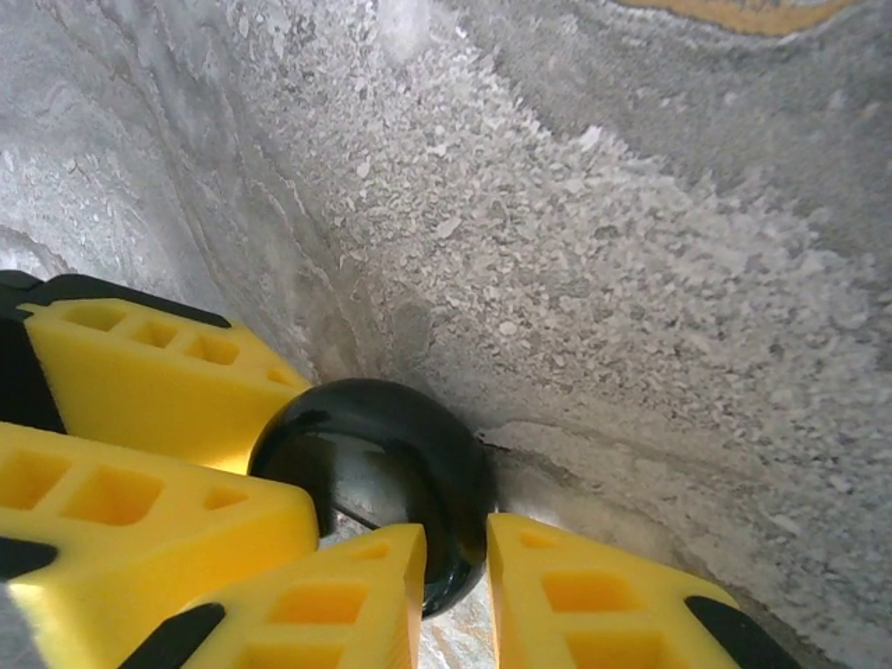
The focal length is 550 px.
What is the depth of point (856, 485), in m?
0.065
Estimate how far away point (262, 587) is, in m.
0.068
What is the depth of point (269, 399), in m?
0.113
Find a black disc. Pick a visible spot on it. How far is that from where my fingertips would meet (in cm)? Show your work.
Where the fingertips would meet: at (454, 541), depth ≈ 9.3 cm
Black disc: at (377, 452), depth ≈ 9.2 cm
Ahead = object depth - fingertip depth = 9.2 - 9.3 = -0.1 cm
Right of the fingertips ≈ -1.3 cm
Down from the fingertips ≈ -1.6 cm
Distance = √(ahead² + right² + down²) = √((-0.1)² + (-1.3)² + (-1.6)²) = 2.1 cm
